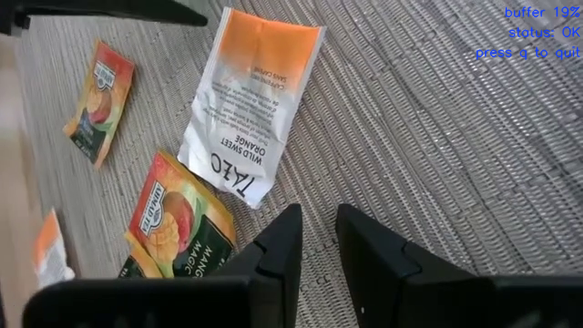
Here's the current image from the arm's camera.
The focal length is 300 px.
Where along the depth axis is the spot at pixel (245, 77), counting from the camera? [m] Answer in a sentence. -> In camera coordinates, the spot at pixel (245, 77) has a depth of 0.133 m.
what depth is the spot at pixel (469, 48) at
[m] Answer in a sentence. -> The camera sees the spot at pixel (469, 48) at a depth of 0.090 m.
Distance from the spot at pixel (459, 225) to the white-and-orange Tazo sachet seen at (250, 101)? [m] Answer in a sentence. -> The white-and-orange Tazo sachet seen at (250, 101) and the spot at pixel (459, 225) sit about 0.094 m from each other.
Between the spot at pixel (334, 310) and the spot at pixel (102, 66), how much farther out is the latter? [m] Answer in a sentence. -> The front-to-back separation from the spot at pixel (334, 310) back to the spot at pixel (102, 66) is 0.085 m.
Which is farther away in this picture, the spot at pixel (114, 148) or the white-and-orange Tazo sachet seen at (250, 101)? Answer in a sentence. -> Measured from the camera, the farther of the spot at pixel (114, 148) and the white-and-orange Tazo sachet seen at (250, 101) is the spot at pixel (114, 148).
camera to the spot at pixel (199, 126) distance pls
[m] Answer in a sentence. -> The estimated depth of the spot at pixel (199, 126) from the camera is 0.145 m.
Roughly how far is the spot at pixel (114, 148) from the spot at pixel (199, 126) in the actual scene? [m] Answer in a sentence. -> The spot at pixel (199, 126) lies at a distance from the spot at pixel (114, 148) of about 0.078 m.
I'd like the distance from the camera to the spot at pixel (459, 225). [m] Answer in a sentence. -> From the lens, the spot at pixel (459, 225) is about 0.087 m away.
